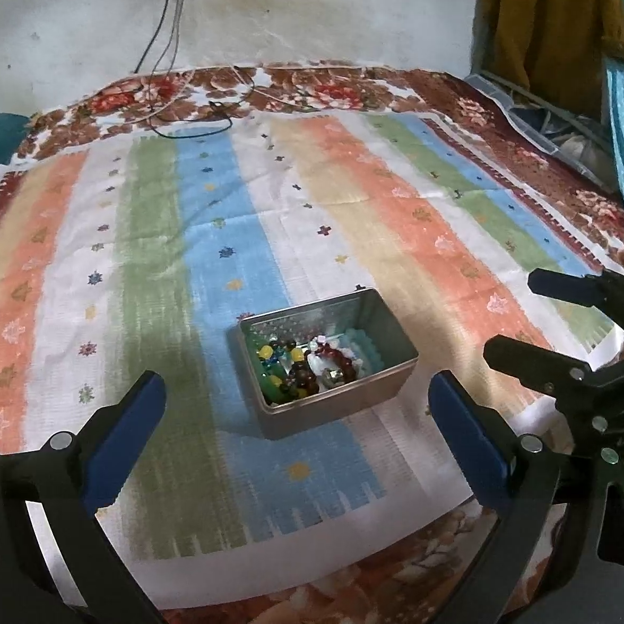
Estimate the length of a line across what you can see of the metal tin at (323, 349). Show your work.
Physical span ≈ 10.7 cm
Opposite edges: (308, 303), (345, 416)
Apparent span = √((345 − 308)² + (416 − 303)²) = 119 px
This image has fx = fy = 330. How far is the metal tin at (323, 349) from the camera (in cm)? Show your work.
Depth = focal length × physical span ÷ apparent span = 330 × 10.7 ÷ 119 = 29.7 cm
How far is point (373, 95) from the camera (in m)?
0.870
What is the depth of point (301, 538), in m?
0.195
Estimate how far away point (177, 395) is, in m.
0.280
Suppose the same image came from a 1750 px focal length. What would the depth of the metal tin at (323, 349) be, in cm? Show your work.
Depth = focal length × physical span ÷ apparent span = 1750 × 10.7 ÷ 119 = 157.4 cm
